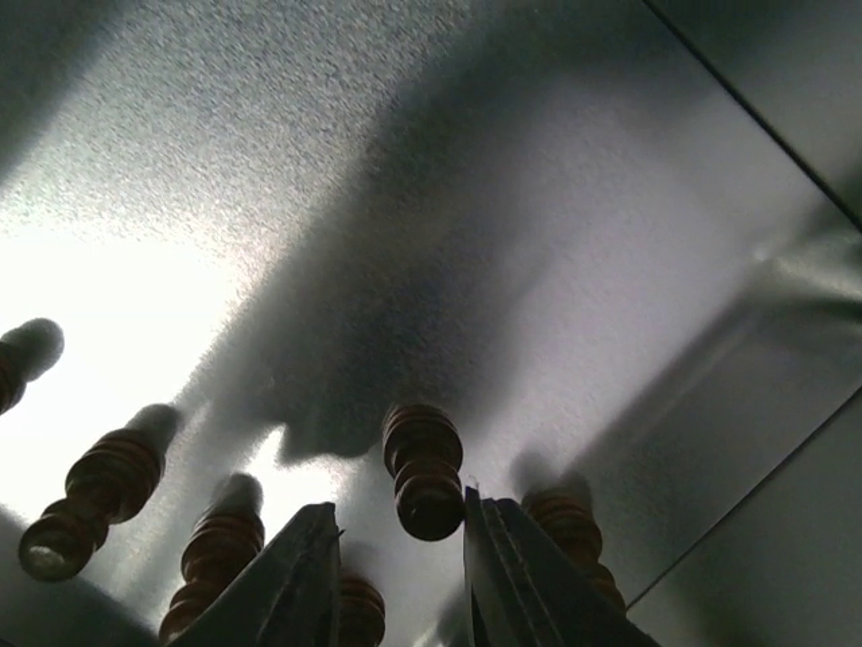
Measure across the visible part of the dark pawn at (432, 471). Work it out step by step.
Actual size ≈ 1.2 cm
Edges: (394, 478), (459, 467)
Size in pixels = √((459 − 394)² + (478 − 467)²) = 66 px
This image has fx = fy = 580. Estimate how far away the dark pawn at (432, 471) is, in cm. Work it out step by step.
Distance = focal length × actual size ÷ size in pixels = 580 × 1.2 ÷ 66 = 10.5 cm
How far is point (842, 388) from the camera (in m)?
0.118
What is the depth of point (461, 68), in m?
0.099
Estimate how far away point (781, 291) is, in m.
0.112
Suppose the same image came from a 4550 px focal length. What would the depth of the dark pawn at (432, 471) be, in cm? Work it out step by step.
Distance = focal length × actual size ÷ size in pixels = 4550 × 1.2 ÷ 66 = 82.7 cm
